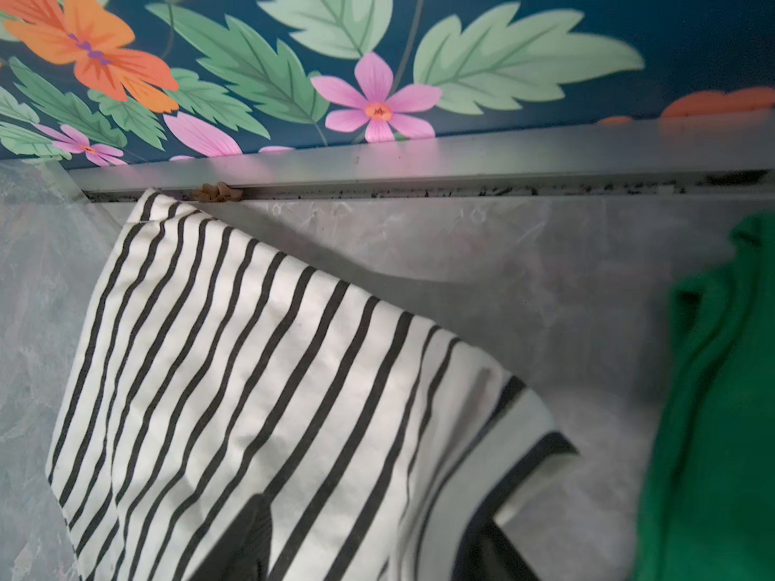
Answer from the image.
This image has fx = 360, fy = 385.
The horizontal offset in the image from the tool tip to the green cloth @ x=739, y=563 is 4in right.
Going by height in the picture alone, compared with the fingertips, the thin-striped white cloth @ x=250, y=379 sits higher.
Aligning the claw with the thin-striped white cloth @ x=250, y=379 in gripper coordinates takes 2in left and 1in down.
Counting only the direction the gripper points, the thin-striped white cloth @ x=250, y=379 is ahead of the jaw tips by 3in.
